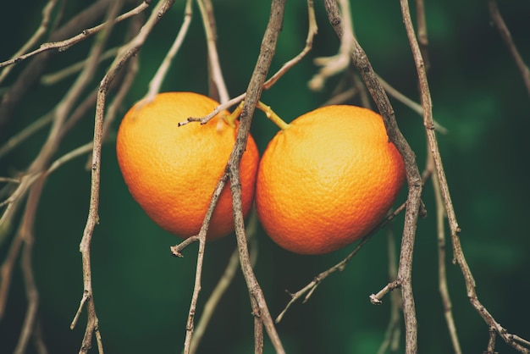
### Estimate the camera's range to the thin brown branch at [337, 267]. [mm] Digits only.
407

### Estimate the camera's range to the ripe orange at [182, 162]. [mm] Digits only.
402

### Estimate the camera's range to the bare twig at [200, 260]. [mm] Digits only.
373

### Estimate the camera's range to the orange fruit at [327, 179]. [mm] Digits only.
397

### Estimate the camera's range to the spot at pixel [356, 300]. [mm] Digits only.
569

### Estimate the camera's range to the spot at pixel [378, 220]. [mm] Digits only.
423

